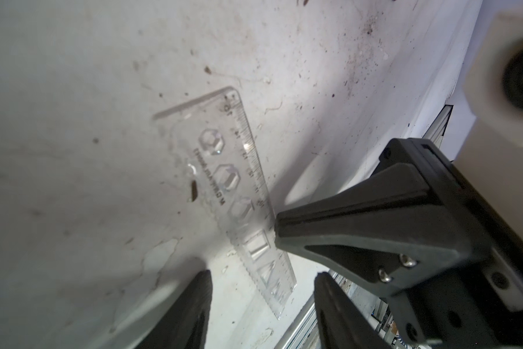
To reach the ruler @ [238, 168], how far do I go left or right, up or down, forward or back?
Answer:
Left by 0.5 inches; up by 1.9 inches; forward by 0.7 inches.
